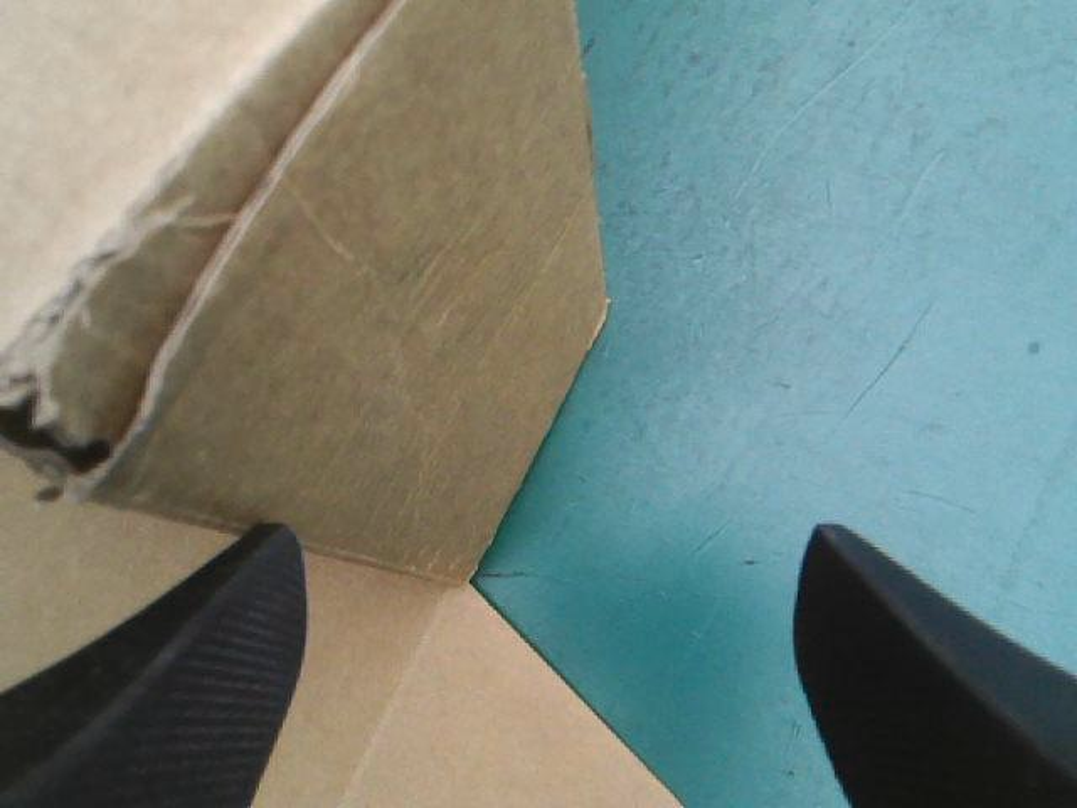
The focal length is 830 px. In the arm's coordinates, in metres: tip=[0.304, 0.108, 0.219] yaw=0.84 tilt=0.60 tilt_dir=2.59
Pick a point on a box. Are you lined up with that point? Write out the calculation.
Box: at (305, 302)
Spot straight below the gripper: (592, 572)
Offset right in the picture ≈ -0.029 m
Offset up in the picture ≈ 0.036 m
Picture right, in the arm's axes = (cos(yaw), sin(yaw)) = (cos(0.84), sin(0.84)) = (0.667, 0.745)
Picture up, in the arm's axes = (-sin(yaw), cos(yaw)) = (-0.745, 0.667)
Move = offset right × picture right + offset up × picture up = -0.029 × (0.667, 0.745) + 0.036 × (-0.745, 0.667) = (-0.046, 0.002) m
Target = tip + move = (0.304, 0.108) + (-0.046, 0.002) = (0.258, 0.110) m
Length of the move = √((-0.046)² + 0.002²) = 0.046 m
Lined up (within 0.02 m)? 0.046 ≥ 0.02, so no
